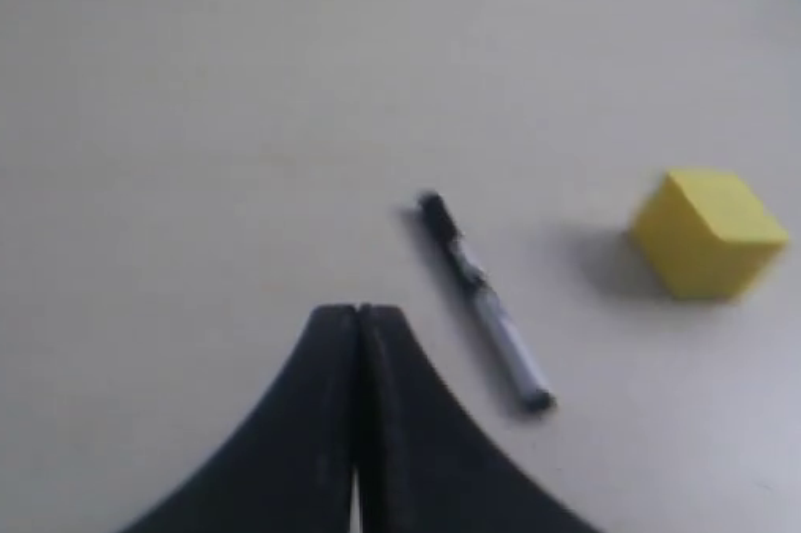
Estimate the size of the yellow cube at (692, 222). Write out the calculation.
Actual size ≈ 8.5 cm
Edges: (658, 188), (753, 283)
Size in pixels = √((753 - 658)² + (283 - 188)²) = 134 px
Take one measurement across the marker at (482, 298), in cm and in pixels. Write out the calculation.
Actual size ≈ 14.8 cm
Edges: (426, 193), (543, 411)
Size in pixels = √((543 - 426)² + (411 - 193)²) = 247 px
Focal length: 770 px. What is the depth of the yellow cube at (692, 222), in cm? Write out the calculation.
Depth = focal length × actual size / size in pixels = 770 × 8.5 / 134 = 48.8 cm
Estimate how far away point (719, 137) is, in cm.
66.8
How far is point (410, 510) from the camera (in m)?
0.067
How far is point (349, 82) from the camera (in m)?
0.578
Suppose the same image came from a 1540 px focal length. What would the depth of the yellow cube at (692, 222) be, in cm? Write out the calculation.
Depth = focal length × actual size / size in pixels = 1540 × 8.5 / 134 = 97.7 cm
